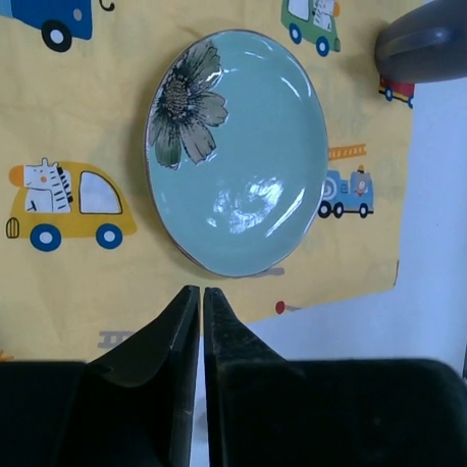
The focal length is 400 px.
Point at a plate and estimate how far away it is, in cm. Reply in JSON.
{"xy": [237, 145], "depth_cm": 33.9}
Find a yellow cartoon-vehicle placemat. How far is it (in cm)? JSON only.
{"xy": [31, 250], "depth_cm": 25.8}
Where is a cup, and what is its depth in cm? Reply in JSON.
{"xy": [448, 40], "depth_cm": 37.0}
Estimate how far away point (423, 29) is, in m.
0.38
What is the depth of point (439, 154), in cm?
57.0
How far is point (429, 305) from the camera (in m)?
0.62
